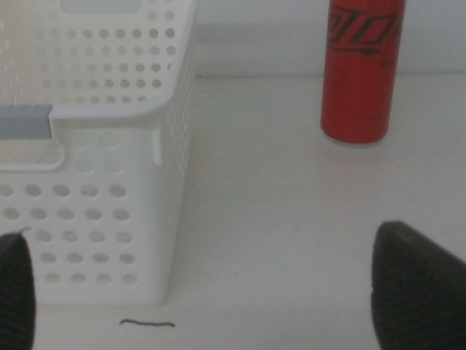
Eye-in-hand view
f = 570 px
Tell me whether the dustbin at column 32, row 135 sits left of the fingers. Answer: Yes
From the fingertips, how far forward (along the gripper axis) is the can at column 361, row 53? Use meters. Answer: 0.325 meters from the fingertips.
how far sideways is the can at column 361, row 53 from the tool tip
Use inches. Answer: Probably 5.2 inches to the right.
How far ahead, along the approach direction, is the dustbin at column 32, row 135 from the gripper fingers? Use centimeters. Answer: 13.9 centimeters more.
